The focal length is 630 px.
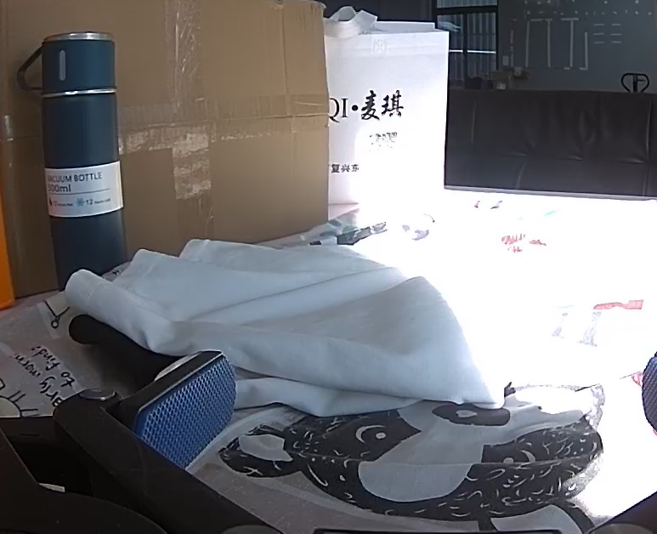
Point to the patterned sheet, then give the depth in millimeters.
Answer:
(422, 456), 267 millimeters

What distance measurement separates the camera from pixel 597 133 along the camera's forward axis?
1.669 metres

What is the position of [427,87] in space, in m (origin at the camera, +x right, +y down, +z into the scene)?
(0.137, -0.254, 0.870)

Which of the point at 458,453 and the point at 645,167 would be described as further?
the point at 645,167

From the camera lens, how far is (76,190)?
0.475 m

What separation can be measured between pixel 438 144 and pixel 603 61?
465.4cm

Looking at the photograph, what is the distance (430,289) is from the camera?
0.358 metres

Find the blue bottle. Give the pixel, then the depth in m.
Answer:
(82, 150), 0.470 m

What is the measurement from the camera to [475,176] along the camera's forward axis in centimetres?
193.9

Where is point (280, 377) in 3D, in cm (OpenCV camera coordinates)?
(-2.5, 5.7, 32.7)

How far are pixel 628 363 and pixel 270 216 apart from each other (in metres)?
0.476

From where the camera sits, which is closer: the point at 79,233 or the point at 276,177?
the point at 79,233

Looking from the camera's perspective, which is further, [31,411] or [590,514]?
[31,411]

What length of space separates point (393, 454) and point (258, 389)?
0.277ft

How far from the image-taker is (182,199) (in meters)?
0.635

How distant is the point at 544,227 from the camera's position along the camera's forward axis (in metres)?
0.631

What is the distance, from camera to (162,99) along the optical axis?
59.4 centimetres

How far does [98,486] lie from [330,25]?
74.8 cm

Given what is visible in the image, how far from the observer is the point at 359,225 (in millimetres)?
705
